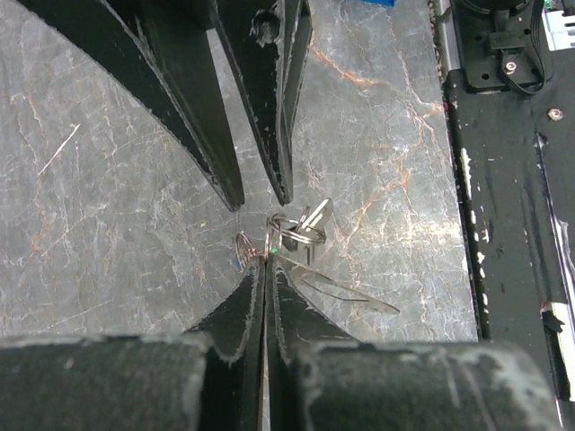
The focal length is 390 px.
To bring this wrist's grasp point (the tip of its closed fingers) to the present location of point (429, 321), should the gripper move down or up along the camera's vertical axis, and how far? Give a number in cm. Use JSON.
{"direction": "down", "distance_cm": 6.6}

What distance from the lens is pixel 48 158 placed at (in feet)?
1.319

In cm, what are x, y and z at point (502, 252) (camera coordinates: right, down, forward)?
(17.2, 3.0, 31.7)

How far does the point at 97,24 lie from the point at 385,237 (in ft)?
0.910

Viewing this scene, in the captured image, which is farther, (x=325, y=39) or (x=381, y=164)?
(x=325, y=39)

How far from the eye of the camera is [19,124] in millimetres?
419

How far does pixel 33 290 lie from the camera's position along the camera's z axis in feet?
1.204

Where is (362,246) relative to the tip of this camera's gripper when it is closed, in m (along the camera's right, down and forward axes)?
(0.072, 0.007, 0.185)

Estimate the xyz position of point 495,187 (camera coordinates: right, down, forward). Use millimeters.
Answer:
(173, -24, 330)

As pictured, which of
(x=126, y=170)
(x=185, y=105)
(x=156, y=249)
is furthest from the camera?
(x=126, y=170)

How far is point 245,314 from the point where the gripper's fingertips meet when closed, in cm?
5.8

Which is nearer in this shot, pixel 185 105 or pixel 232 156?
pixel 185 105

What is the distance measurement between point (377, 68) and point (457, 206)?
0.490 feet

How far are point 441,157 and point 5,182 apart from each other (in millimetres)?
441

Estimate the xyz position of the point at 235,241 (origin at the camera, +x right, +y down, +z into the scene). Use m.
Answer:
(-0.047, 0.023, 0.350)

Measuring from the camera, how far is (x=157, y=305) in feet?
1.136

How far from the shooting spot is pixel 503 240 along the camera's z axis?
32.0cm

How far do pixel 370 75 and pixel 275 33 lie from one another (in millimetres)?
288

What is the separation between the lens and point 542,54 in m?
0.343

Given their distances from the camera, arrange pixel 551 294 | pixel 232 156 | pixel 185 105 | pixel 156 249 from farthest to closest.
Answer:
pixel 156 249
pixel 551 294
pixel 232 156
pixel 185 105

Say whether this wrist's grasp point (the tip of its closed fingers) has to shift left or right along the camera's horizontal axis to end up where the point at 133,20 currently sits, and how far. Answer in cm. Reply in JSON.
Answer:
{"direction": "left", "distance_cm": 3.3}

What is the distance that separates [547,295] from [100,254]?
38.6cm

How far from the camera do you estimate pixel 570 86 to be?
13.36 inches

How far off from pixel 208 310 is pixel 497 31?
13.92 inches

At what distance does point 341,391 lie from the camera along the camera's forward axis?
0.101 ft

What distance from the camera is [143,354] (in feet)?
0.106

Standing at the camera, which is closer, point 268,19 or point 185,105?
point 268,19
